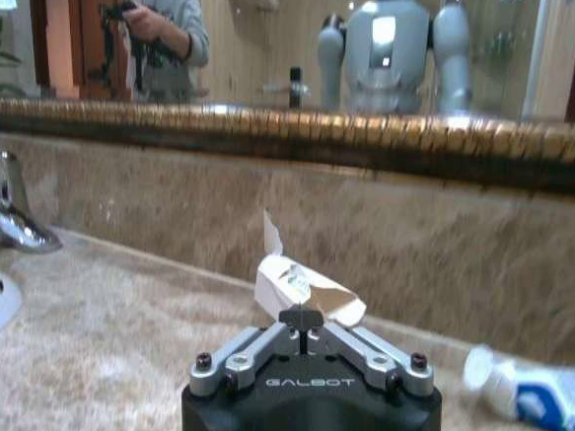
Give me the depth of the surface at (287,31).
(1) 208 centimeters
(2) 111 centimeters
1
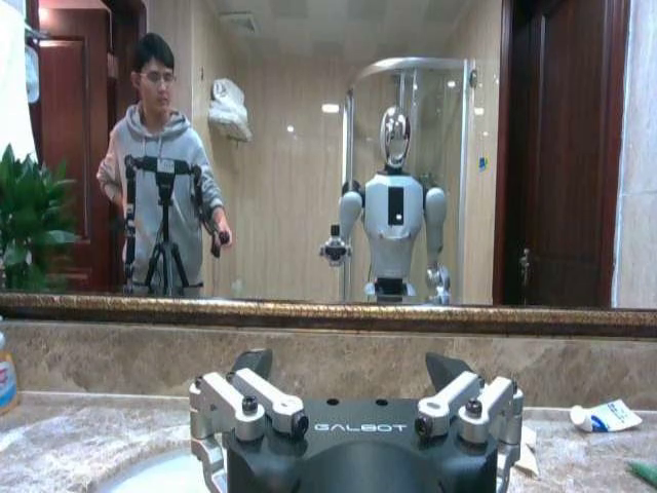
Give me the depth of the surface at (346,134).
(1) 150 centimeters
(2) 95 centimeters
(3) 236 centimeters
3
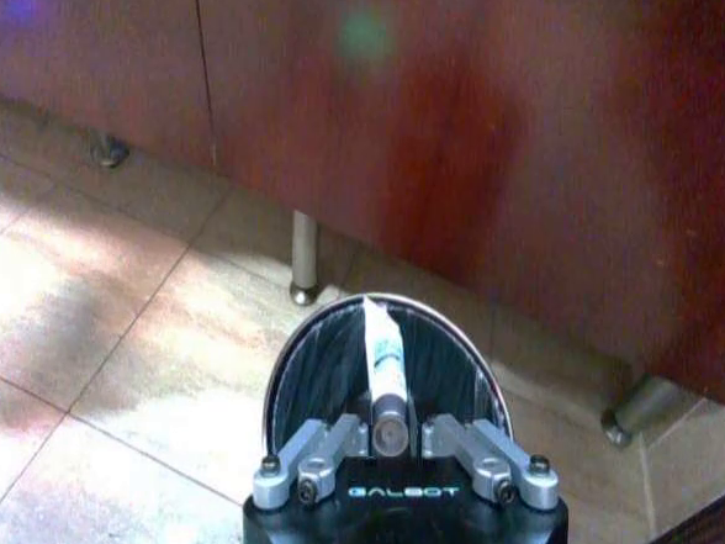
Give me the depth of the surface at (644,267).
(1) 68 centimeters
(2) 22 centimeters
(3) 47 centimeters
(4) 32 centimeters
3
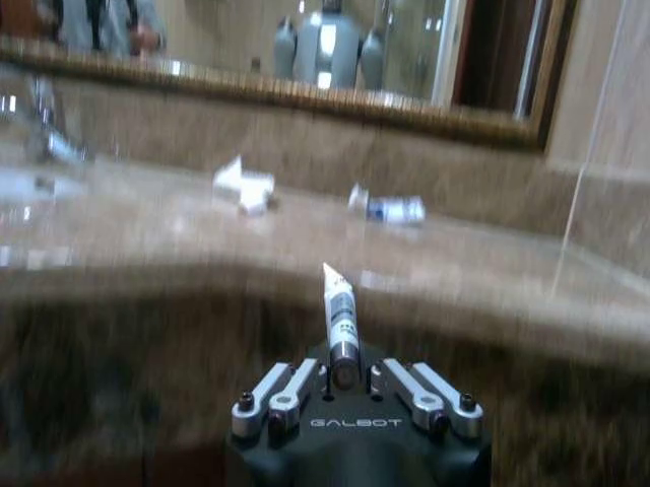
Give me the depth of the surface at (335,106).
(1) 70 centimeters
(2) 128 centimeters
1
